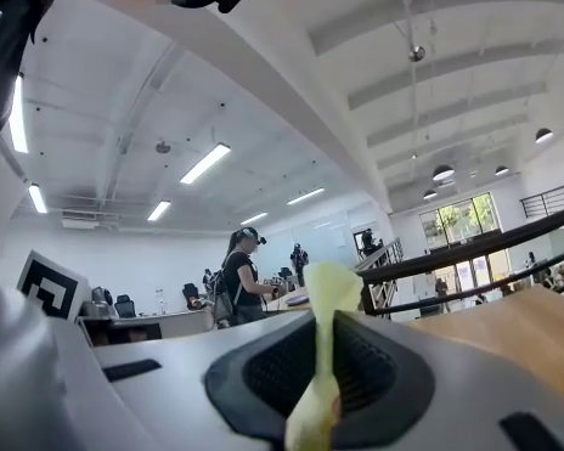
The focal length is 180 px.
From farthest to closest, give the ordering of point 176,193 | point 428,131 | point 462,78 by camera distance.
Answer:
point 176,193, point 428,131, point 462,78

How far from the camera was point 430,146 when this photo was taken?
12.631 feet

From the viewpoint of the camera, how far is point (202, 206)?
6.137 metres

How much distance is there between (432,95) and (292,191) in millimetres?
4772

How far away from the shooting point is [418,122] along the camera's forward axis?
10.273 ft

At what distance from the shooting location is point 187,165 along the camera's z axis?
402.0 centimetres

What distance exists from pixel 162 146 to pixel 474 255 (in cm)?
310.8

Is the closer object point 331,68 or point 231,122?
point 331,68

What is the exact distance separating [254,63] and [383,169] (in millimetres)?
5340

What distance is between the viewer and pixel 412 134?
11.579 feet

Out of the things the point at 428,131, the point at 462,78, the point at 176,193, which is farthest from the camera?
the point at 176,193

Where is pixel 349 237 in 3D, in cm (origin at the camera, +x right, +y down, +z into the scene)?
(204.6, 38.1, 532.8)

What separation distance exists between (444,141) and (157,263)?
350.63 inches

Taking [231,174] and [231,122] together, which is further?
[231,174]

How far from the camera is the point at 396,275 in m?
0.756

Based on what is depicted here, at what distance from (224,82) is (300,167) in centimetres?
320.3

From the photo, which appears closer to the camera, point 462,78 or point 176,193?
point 462,78

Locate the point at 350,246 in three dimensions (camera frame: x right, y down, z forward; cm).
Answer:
(206.5, 64.2, 527.0)

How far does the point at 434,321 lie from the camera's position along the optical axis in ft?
1.727

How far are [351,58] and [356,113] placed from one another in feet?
4.132

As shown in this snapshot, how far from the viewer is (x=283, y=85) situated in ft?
3.078

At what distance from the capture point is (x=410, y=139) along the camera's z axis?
12.244 ft

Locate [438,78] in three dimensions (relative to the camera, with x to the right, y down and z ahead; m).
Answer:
(2.635, -2.733, 1.972)
